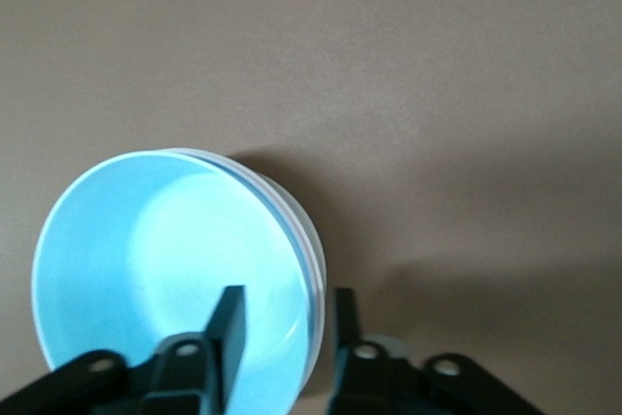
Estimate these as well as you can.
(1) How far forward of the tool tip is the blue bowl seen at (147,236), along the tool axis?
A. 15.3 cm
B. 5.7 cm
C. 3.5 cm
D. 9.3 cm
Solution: B
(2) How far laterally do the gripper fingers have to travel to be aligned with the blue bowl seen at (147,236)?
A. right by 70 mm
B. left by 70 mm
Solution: B
